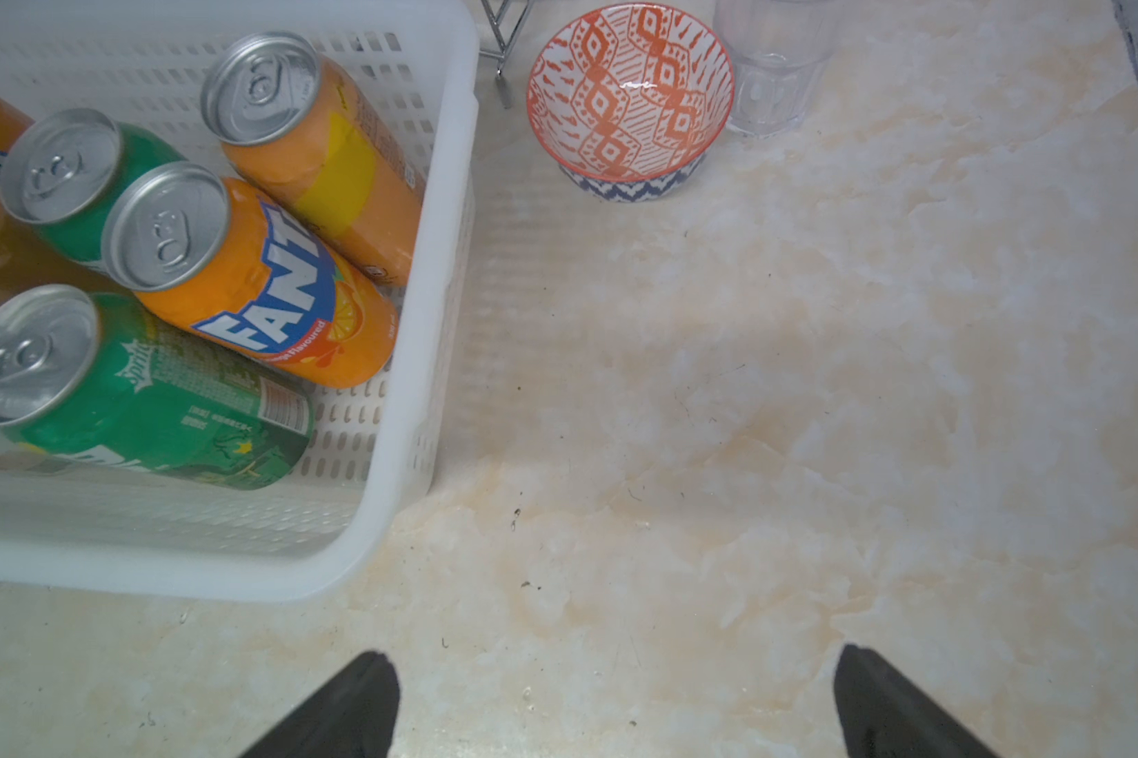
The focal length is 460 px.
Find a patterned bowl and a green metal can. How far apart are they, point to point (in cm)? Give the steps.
Patterned bowl: pixel (629, 94), depth ≈ 30.1 cm
Green metal can: pixel (96, 386), depth ≈ 17.0 cm
Difference across the image ≈ 26.7 cm
Depth difference = 30.1 - 17.0 = 13.1 cm
Straight-line distance = sqrt(difference across the image^2 + depth difference^2) = sqrt(26.7^2 + 13.1^2) = 29.7 cm
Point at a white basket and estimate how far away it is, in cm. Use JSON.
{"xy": [105, 530], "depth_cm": 18.2}
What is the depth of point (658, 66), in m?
0.290
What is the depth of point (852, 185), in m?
0.290
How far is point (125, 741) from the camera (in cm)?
24.8
